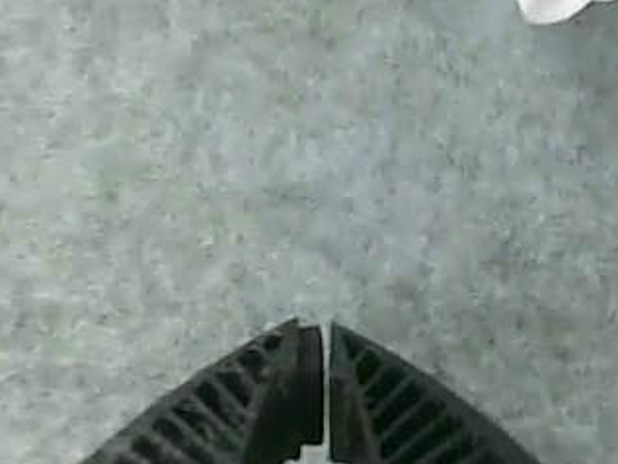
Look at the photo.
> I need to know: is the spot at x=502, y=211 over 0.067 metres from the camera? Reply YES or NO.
YES.
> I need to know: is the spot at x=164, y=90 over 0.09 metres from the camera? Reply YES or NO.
YES.
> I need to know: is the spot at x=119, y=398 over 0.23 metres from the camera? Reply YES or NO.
NO.
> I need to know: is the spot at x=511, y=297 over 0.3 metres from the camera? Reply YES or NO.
NO.
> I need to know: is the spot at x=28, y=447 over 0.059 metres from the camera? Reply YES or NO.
YES.
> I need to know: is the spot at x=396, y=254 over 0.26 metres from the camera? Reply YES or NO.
NO.
